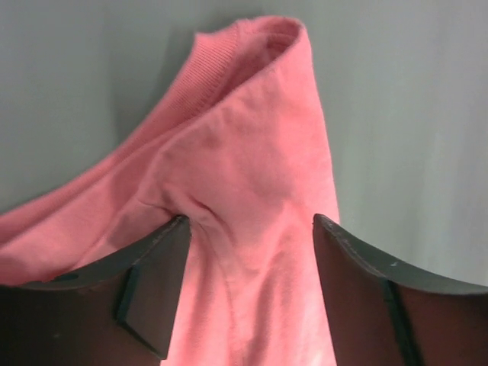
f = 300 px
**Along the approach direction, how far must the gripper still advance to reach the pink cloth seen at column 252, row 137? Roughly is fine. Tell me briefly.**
About 2 centimetres.

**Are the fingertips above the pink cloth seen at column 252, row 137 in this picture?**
No.

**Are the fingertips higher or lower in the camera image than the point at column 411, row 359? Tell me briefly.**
In the camera image, the fingertips appear higher than the point at column 411, row 359.

